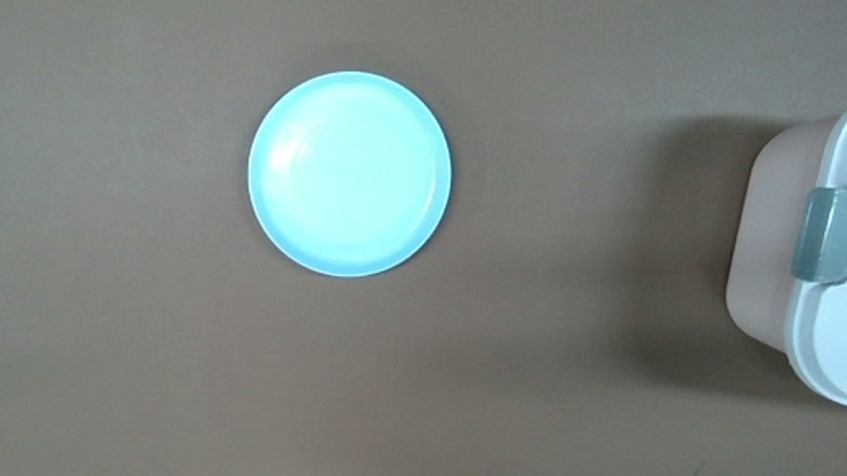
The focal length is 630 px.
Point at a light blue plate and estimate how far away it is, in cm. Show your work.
Pixel: (350, 173)
Edge pixels: (350, 72), (350, 275)
Size in the image = 275 − 72 = 203 px
True size ≈ 18.5 cm
Depth = focal length × true size ÷ size in the image = 630 × 18.5 ÷ 203 = 57.4 cm
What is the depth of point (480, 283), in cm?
60.4
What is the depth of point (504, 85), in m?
0.576
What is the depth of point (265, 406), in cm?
63.2
